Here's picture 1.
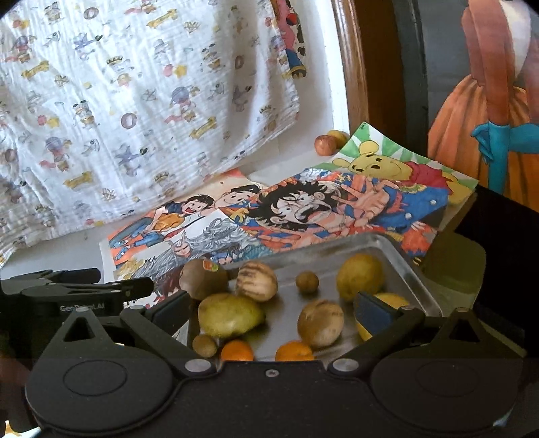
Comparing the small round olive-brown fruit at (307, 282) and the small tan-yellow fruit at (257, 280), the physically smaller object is the small round olive-brown fruit.
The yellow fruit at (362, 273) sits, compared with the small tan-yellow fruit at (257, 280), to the right in the photo.
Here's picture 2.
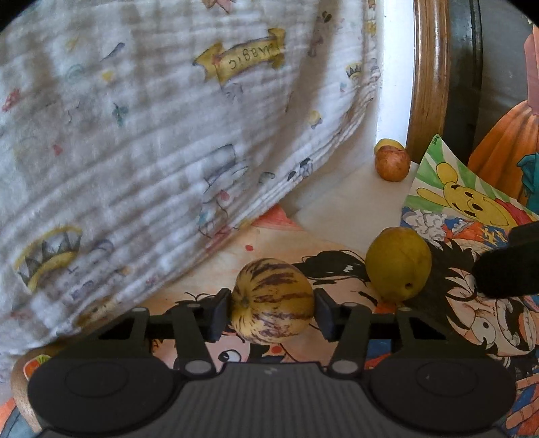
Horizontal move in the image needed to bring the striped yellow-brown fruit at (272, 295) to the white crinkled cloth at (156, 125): left.
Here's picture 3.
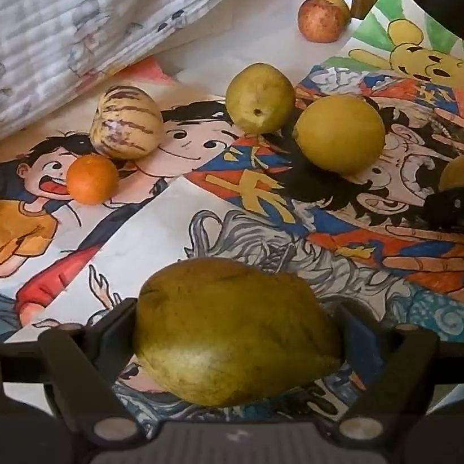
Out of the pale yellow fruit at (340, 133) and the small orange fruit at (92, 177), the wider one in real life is the pale yellow fruit.
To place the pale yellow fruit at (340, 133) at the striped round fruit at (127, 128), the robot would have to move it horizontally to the left in the image.
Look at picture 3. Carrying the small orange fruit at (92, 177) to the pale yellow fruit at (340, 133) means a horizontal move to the right in the frame.
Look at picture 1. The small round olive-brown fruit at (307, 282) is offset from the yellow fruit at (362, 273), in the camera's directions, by 2 in to the left, 1 in down and 2 in forward.
